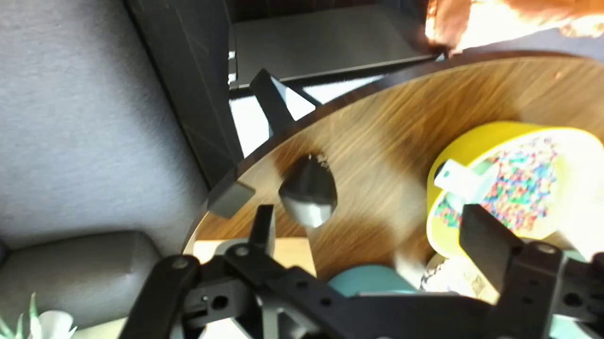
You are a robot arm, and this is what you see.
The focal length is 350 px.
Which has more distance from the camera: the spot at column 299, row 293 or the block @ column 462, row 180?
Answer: That's the block @ column 462, row 180.
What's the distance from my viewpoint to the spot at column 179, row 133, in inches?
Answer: 46 in.
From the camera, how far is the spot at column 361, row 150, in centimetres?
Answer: Its depth is about 35 cm.
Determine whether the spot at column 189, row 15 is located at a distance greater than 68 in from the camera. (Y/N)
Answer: N
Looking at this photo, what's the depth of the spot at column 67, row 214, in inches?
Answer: Estimated at 44 in.
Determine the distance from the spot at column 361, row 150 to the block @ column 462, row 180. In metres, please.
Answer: 0.10 m or so.
